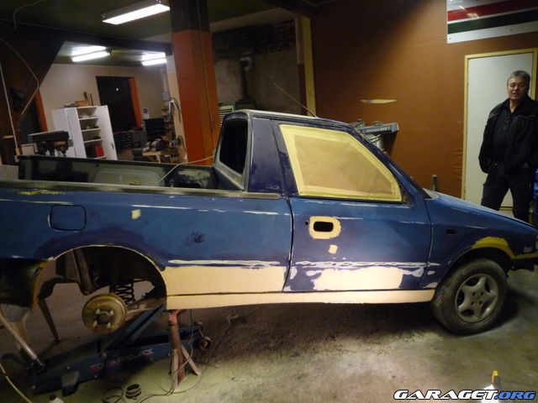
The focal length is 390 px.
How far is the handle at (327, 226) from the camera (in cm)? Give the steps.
Endpoints: (308, 227), (341, 227)
Physical span ≈ 19.8 cm
Span in the image = 341 - 308 = 33 px
Depth = focal length * physical span / span in the image = 390 * 19.8 / 33 = 234.0 cm
